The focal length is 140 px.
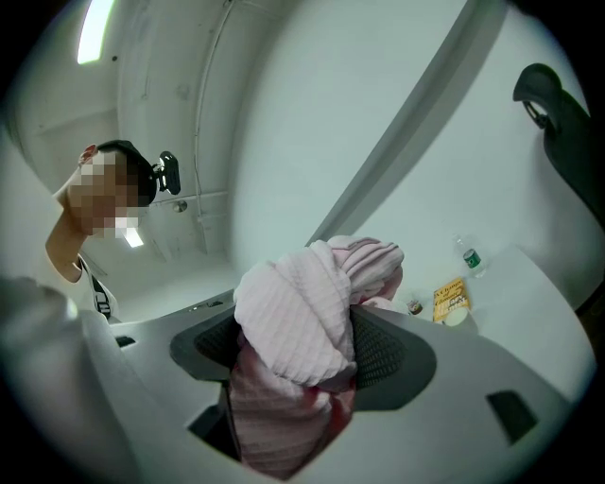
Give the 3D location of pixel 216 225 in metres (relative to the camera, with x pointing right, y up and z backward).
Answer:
(-1.620, 0.238, -2.598)

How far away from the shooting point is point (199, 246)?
119.55 inches

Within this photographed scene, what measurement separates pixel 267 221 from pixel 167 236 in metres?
2.437

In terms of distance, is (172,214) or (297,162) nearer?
(297,162)

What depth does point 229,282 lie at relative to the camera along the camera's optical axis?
2912 millimetres

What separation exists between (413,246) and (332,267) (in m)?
0.792

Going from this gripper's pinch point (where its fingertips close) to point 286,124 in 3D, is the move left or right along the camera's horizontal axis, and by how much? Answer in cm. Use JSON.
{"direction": "left", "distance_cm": 7.0}

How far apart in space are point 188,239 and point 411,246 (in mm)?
3599

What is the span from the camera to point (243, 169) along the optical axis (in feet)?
4.881

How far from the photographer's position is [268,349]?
0.191ft

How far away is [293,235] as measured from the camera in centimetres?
110.6

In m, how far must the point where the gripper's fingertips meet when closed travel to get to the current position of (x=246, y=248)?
2.075

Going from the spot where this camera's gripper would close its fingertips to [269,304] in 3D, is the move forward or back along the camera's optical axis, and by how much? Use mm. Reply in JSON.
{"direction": "back", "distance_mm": 38}

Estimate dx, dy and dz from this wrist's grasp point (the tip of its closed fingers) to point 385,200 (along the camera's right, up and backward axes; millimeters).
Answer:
(476, 250, -581)

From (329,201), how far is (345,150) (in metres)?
0.280

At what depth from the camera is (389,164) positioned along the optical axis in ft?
2.012

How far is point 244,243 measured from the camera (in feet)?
6.687

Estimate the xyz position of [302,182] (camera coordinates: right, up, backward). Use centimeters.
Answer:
(3.1, 35.2, -88.6)

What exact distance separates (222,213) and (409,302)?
9.172 ft

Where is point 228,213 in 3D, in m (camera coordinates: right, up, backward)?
(-1.201, 0.419, -2.305)

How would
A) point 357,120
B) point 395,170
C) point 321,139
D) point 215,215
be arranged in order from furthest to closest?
point 215,215 → point 321,139 → point 395,170 → point 357,120

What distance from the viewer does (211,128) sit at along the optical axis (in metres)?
1.287

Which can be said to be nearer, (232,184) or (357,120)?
(357,120)

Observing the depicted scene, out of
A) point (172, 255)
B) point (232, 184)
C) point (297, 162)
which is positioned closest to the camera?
point (297, 162)

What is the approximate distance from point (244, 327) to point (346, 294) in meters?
0.060

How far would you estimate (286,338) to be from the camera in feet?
0.202
